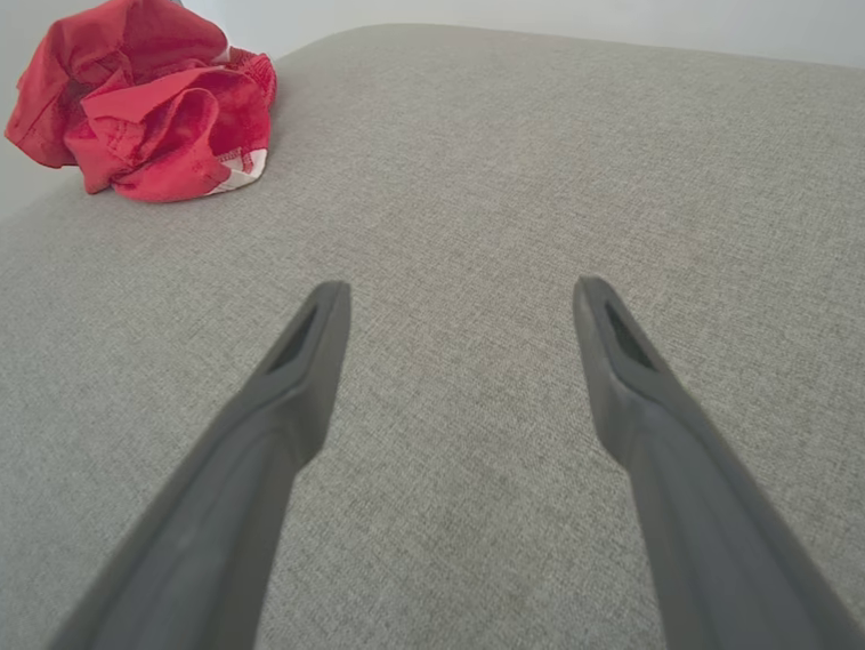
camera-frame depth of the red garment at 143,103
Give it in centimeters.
31.7 centimeters
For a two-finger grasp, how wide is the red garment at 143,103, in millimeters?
151 millimeters
